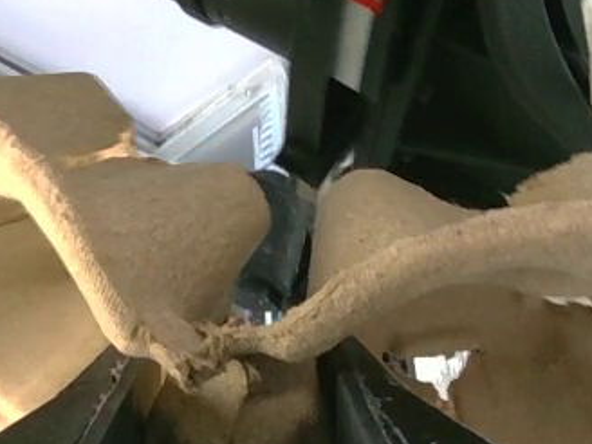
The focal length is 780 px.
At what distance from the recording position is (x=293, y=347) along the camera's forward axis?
0.380 feet

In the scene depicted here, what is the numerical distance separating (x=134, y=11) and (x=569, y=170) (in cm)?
67.2

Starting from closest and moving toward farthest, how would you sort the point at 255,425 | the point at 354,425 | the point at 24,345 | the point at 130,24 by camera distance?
the point at 354,425
the point at 255,425
the point at 24,345
the point at 130,24

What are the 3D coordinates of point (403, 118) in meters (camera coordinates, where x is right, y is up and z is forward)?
(0.026, 0.025, 0.195)

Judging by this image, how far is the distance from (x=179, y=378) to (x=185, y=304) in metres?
0.016

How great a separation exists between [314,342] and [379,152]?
0.099 m

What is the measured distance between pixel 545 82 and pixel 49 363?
0.128m

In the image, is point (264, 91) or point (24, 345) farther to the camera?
point (264, 91)

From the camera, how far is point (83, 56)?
0.805 m

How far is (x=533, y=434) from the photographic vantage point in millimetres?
164

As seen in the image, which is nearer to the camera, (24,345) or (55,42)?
(24,345)

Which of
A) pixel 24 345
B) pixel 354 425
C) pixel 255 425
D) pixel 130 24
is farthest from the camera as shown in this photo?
pixel 130 24

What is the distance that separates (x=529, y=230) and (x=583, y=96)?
0.080 meters

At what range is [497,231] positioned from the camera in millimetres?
122

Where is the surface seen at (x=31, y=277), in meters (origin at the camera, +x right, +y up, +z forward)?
(-0.059, -0.012, 0.169)

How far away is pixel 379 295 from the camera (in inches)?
4.57

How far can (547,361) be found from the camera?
0.166 m

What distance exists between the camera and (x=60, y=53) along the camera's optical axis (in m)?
0.795

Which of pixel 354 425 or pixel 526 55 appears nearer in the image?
pixel 354 425

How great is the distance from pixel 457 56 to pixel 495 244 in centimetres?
7.3

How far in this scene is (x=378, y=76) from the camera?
17.3 centimetres

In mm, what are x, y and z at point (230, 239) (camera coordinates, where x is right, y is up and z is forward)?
(-12, -3, 141)

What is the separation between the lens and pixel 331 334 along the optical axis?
0.381 feet
